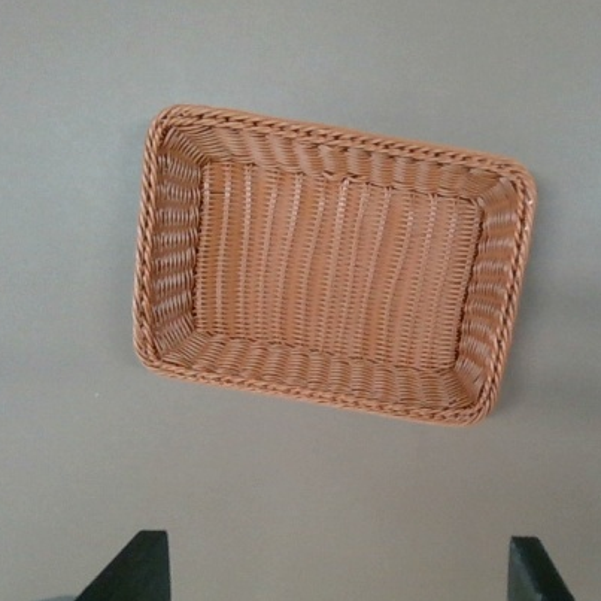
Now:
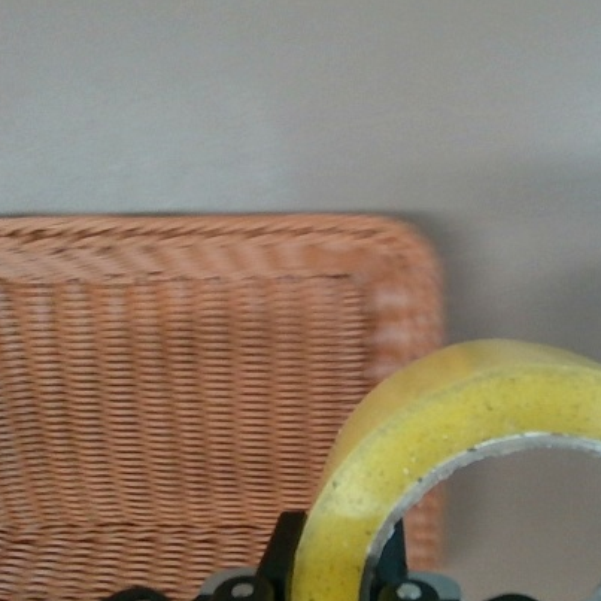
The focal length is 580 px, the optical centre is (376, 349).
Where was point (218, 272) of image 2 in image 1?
[393, 182]
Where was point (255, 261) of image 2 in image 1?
[421, 177]
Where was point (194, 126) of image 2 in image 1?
[397, 92]
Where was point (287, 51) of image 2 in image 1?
[463, 58]
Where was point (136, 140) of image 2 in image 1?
[360, 95]
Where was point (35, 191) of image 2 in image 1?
[289, 114]
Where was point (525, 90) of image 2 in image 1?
out of view
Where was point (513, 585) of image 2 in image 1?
[536, 437]
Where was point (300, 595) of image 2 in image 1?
moved
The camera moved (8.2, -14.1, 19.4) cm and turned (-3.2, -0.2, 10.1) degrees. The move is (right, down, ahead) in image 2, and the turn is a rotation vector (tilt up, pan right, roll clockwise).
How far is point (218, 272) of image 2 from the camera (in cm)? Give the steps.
Same point in image 1: (393, 182)
Lens distortion: small
Without the rotation = (393, 182) rotated by (3.2, 0.2, -10.1) degrees = (362, 146)
Disparity in x = 362 - 218 = 144 px
Pixels from centre = 362 - 376 = -14 px
Depth = (focal length * move right - pixels from centre * move ahead) / disparity = (580 * 8.2 - (-14) * 19.4) / 144 = (4756 - (-271.6)) / 144 = 5027.6 / 144 = 34.9 cm
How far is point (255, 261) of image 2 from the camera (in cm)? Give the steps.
Same point in image 1: (421, 177)
Lens distortion: small
Without the rotation = (421, 177) rotated by (3.2, 0.2, -10.1) degrees = (390, 136)
Disparity in x = 390 - 255 = 135 px
Pixels from centre = 390 - 376 = 14 px
Depth = (focal length * move right - pixels from centre * move ahead) / disparity = (580 * 8.2 - 14 * 19.4) / 135 = (4756 - 271.6) / 135 = 4484.4 / 135 = 33.2 cm
